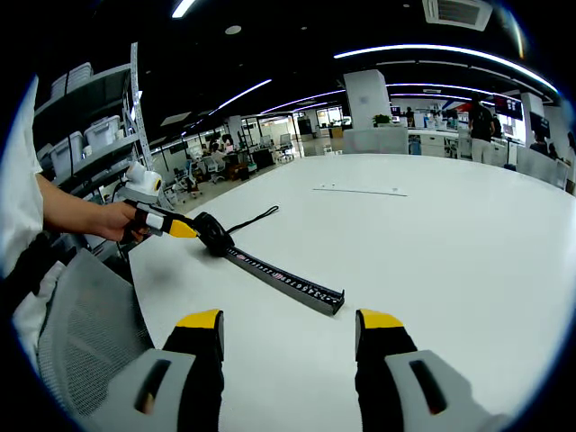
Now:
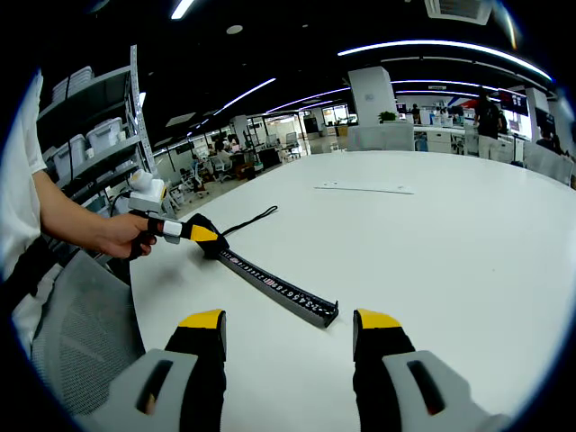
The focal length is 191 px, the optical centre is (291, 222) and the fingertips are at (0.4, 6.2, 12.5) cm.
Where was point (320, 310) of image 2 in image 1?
[328, 299]
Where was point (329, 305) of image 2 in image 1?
[336, 295]
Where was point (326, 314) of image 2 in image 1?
[333, 302]
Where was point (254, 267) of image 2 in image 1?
[261, 263]
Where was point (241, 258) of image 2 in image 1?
[248, 255]
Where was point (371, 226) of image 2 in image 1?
[369, 225]
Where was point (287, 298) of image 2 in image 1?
[296, 289]
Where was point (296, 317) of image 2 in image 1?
[304, 306]
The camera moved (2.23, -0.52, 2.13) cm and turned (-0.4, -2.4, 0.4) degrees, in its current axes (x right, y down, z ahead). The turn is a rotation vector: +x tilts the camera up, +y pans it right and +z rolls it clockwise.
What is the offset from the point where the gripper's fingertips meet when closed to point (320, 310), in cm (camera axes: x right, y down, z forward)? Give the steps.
Match in image 1: (328, 299)
Lens distortion: small
Corrected for the turn = (328, 299) rotated by (0.4, 2.4, -0.4) degrees = (337, 298)
Shift in x = 337 − 320 = 17 px
Pixels from centre = 337 − 291 = 46 px
Depth = (focal length × move right − pixels from centre × move ahead) ÷ shift = (191 × 2.23 − 46 × 2.13) ÷ 17 = (425.93 − 97.98) ÷ 17 = 327.95 ÷ 17 = 19.3 cm
Right of the camera ≈ 3.2 cm
Down from the camera ≈ 9.7 cm
Offset = (right, down, depth) − fingertips = (3.2, 9.7, 19.3) − (0.4, 6.2, 12.5) = (2.8, 3.5, 6.8) cm
Would the fingertips close on that exact spot? no
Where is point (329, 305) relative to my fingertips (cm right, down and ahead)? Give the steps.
Match in image 1: (336, 295)
Lens distortion: small
Corrected for the turn = (336, 295) rotated by (0.4, 2.4, -0.4) degrees = (345, 294)
Shift in x = 345 − 329 = 16 px
Pixels from centre = 345 − 291 = 54 px
Depth = (focal length × move right − pixels from centre × move ahead) ÷ shift = (191 × 2.23 − 54 × 2.13) ÷ 16 = (425.93 − 115.02) ÷ 16 = 310.91 ÷ 16 = 19.4 cm
Right of the camera ≈ 4.2 cm
Down from the camera ≈ 9.3 cm
Offset = (right, down, depth) − fingertips = (4.2, 9.3, 19.4) − (0.4, 6.2, 12.5) = (3.8, 3.1, 6.9) cm
Would the fingertips close on that exact spot? no
